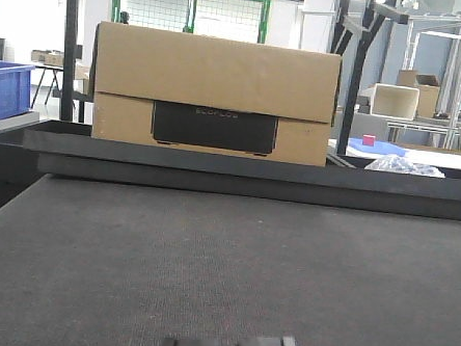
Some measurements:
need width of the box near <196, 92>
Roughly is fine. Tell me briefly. Around 8 in across.
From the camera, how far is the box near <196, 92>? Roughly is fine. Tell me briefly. Maybe 38 in.
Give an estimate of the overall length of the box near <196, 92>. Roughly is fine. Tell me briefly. 18 in.
